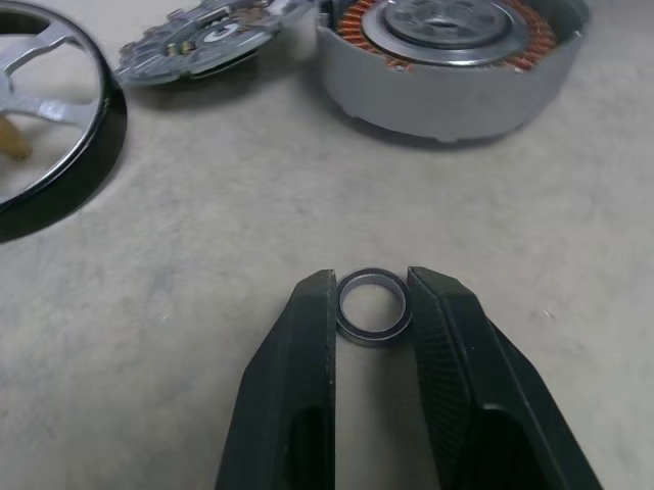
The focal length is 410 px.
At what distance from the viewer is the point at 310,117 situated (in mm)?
149

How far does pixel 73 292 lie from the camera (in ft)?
0.35

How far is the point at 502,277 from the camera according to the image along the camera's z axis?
108mm

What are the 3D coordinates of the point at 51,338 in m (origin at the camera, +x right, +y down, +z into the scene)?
(-0.069, 0.023, 0.100)

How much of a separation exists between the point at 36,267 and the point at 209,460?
74 millimetres

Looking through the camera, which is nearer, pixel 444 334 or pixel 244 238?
pixel 444 334

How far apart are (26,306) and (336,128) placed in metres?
0.11

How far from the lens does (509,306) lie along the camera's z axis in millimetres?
103

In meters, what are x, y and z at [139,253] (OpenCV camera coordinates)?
(-0.054, 0.002, 0.115)

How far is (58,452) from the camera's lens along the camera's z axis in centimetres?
8.4

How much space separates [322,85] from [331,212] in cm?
6.5

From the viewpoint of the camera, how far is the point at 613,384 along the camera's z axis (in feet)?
0.30

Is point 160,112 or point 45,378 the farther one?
point 160,112

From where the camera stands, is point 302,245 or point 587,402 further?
point 302,245

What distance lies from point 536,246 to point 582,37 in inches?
3.04

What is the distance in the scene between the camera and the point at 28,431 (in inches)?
3.44

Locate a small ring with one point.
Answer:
(374, 316)

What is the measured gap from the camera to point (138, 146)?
14.1 centimetres
